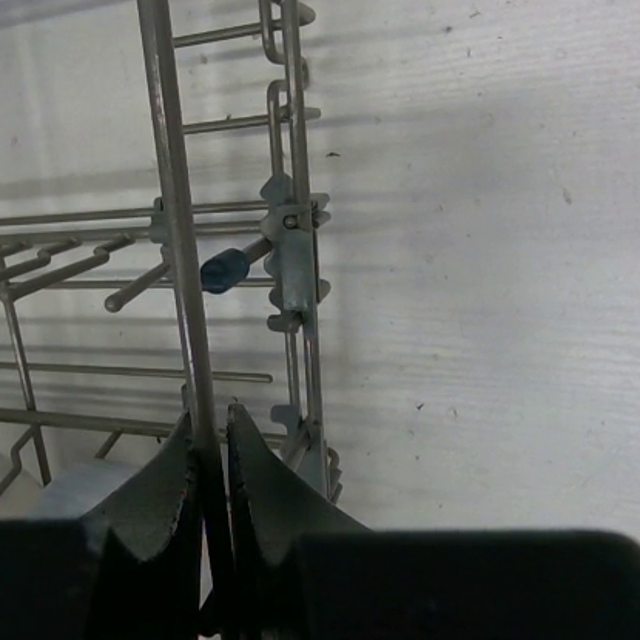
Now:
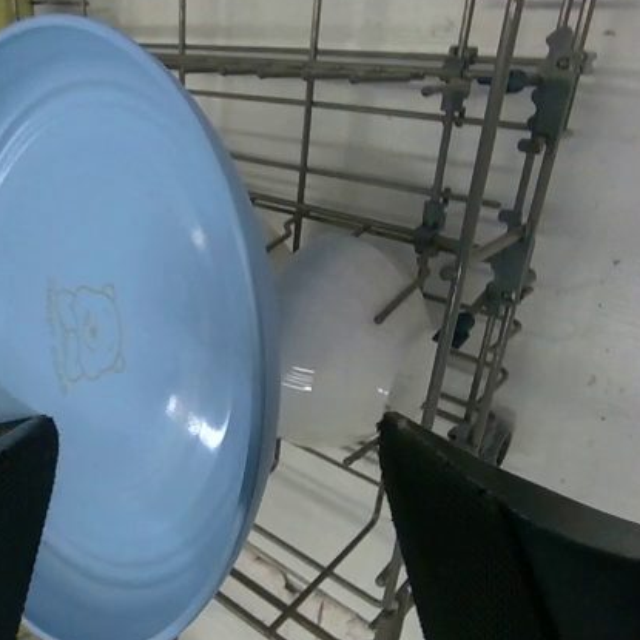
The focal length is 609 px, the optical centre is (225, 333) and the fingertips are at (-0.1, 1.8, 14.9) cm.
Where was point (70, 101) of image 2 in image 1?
out of view
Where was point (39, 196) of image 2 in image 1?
out of view
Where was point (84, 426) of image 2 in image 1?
out of view
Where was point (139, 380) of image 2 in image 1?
out of view
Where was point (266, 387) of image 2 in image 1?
out of view
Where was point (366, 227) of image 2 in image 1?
[122, 429]
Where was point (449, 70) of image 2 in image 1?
[159, 229]
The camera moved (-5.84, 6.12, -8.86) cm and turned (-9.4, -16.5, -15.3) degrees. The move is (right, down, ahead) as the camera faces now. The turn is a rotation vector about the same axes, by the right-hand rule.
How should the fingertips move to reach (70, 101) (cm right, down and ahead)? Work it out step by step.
Match in image 1: out of view, so can't triangulate
Depth by eye: about 19.6 cm
Right of the camera = (x - centre x) * depth / focal length = (70 - 225) * 19.6 / 609 = -5.0 cm
Down from the camera = (y - centre y) * depth / focal length = (101 - 333) * 19.6 / 609 = -7.5 cm
Offset = (right, down, depth) - fingertips = (-5.0, -7.5, 19.6) - (-0.1, 1.8, 14.9) = (-4.9, -9.3, 4.7) cm
Would the fingertips close on that exact spot? no
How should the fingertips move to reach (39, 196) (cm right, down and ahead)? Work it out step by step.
Match in image 1: out of view, so can't triangulate
Depth by eye: about 21.4 cm
Right of the camera = (x - centre x) * depth / focal length = (39 - 225) * 21.4 / 609 = -6.5 cm
Down from the camera = (y - centre y) * depth / focal length = (196 - 333) * 21.4 / 609 = -4.8 cm
Offset = (right, down, depth) - fingertips = (-6.5, -4.8, 21.4) - (-0.1, 1.8, 14.9) = (-6.4, -6.6, 6.5) cm
Would the fingertips close on that exact spot? no
